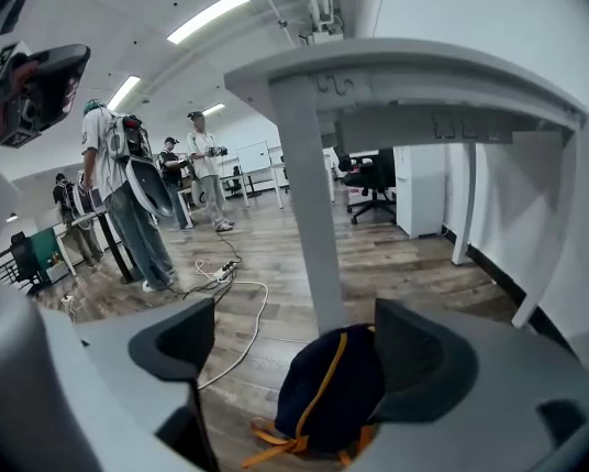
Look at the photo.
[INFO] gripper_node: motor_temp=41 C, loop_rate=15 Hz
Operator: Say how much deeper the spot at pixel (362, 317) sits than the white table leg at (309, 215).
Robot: The spot at pixel (362, 317) is farther from the camera than the white table leg at (309, 215) by 427 mm.
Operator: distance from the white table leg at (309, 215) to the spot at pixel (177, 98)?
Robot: The spot at pixel (177, 98) lies at a distance from the white table leg at (309, 215) of about 5771 mm.
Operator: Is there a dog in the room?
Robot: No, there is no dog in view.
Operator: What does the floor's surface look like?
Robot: It has a wood-grain plank pattern in brownish-grey tones.
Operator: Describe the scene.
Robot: This is a bright indoor workspace with white walls, desks and an office chair. Several people stand on the left side, some holding or wearing equipment. Cables run across the floor, and a dark blue bag with orange-yellow trim sits near the gripper.
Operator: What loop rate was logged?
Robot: 15 Hz
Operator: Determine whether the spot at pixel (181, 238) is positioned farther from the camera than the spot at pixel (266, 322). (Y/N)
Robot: Y
